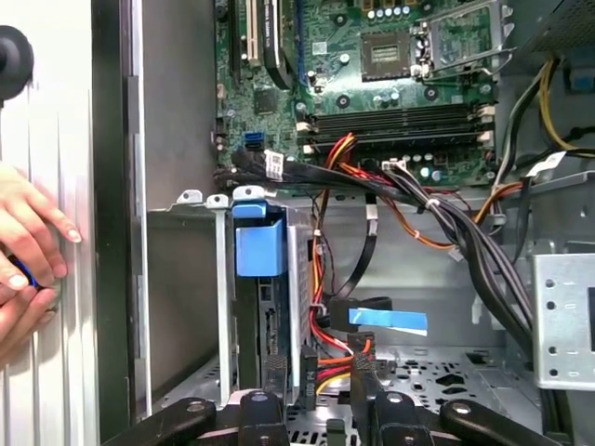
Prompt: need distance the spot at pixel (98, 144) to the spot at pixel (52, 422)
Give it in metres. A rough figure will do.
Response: Close to 0.37m.

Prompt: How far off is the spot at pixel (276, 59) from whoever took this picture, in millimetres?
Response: Estimated at 269mm.

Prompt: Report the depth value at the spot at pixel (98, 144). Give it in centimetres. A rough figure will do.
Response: The camera is 20cm from the spot at pixel (98, 144).

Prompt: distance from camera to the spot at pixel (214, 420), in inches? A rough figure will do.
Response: About 4in from the camera.

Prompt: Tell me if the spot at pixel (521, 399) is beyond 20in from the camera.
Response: No

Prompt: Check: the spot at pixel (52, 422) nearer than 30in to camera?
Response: Yes

